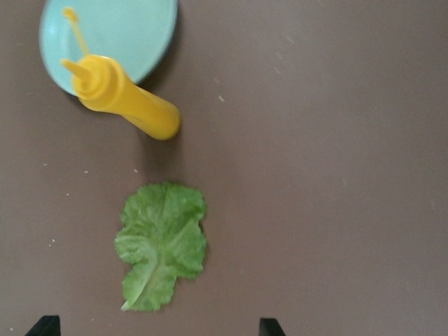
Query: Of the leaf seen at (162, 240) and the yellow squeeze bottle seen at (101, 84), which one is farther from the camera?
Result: the leaf
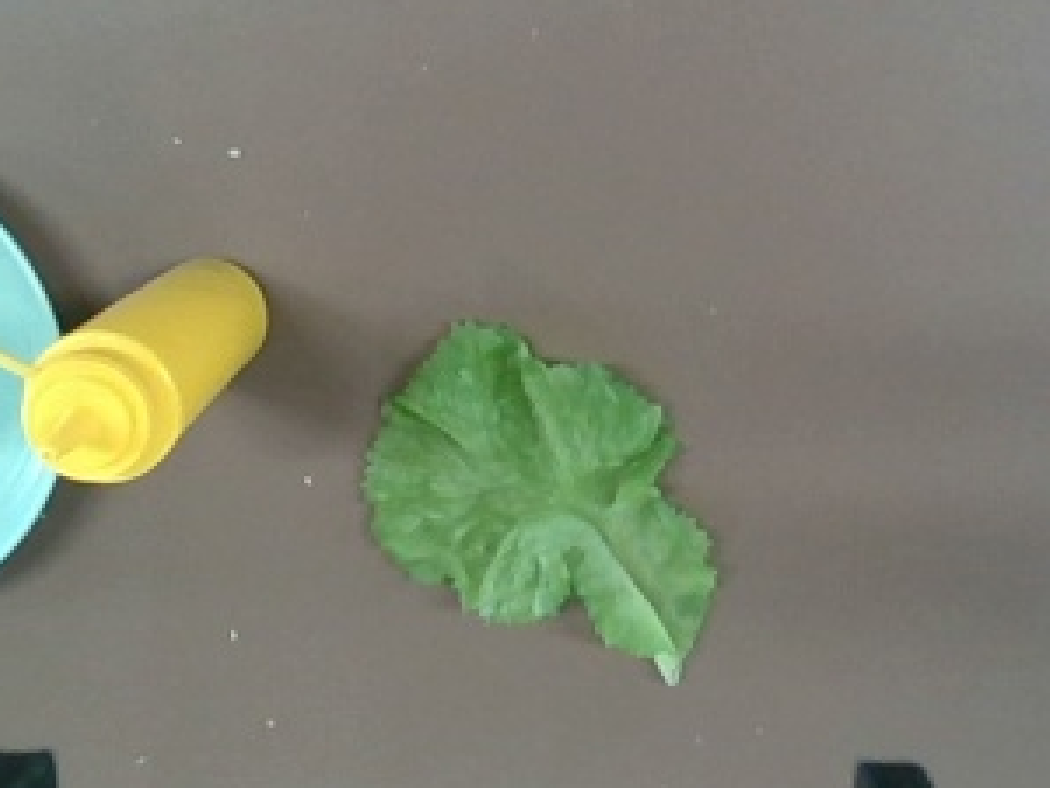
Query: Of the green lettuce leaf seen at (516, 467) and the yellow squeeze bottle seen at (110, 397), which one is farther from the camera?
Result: the green lettuce leaf
